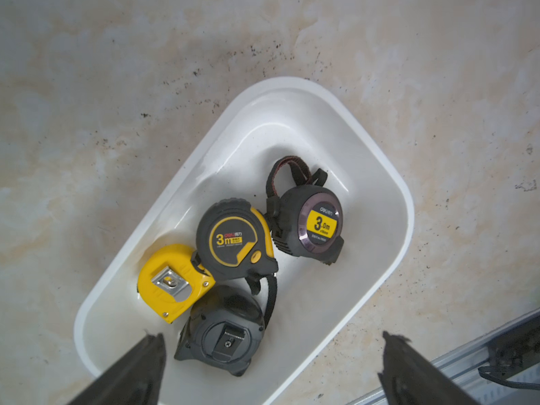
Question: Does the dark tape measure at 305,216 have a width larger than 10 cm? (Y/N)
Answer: N.

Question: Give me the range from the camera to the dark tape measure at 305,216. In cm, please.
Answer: 17.9 cm.

